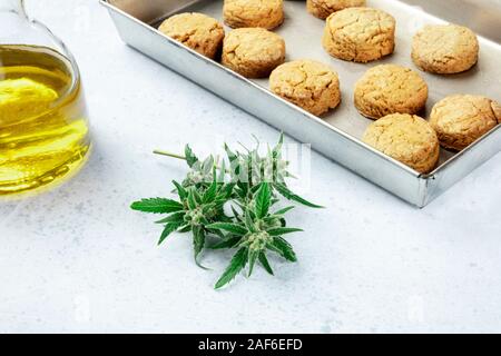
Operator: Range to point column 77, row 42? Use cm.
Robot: 112.0 centimeters.
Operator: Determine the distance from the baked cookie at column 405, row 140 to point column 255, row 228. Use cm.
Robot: 13.2 centimeters.
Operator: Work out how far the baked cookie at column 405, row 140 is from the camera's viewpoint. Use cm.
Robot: 94.8 centimeters.
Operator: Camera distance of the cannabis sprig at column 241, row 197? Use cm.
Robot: 91.5 centimeters.
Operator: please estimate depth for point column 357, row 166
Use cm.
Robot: 95.6 centimeters.
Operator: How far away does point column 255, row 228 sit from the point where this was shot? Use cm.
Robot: 88.1 centimeters.
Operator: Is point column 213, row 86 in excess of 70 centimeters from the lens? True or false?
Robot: True.
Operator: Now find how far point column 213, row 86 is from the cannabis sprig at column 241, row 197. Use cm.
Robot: 14.6 centimeters.
